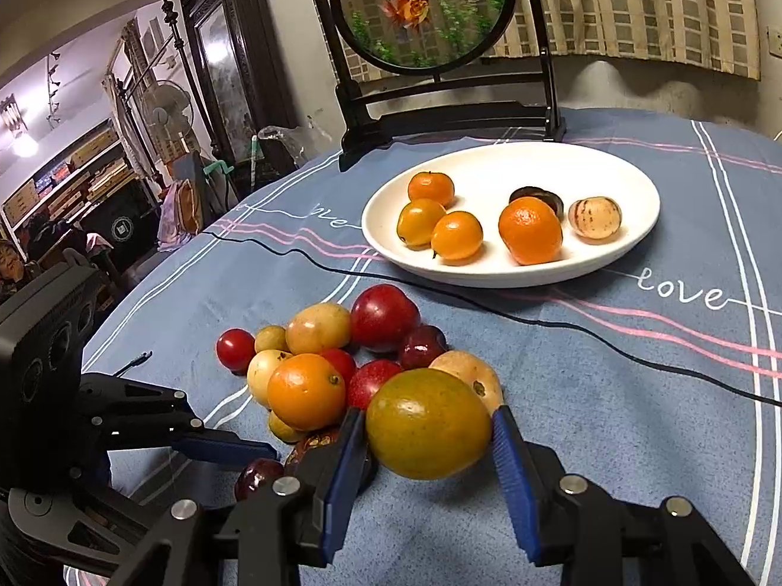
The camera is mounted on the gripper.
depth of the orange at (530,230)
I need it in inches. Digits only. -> 8.6
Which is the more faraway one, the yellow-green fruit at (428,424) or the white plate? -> white plate
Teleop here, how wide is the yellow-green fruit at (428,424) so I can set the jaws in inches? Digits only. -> 1.5
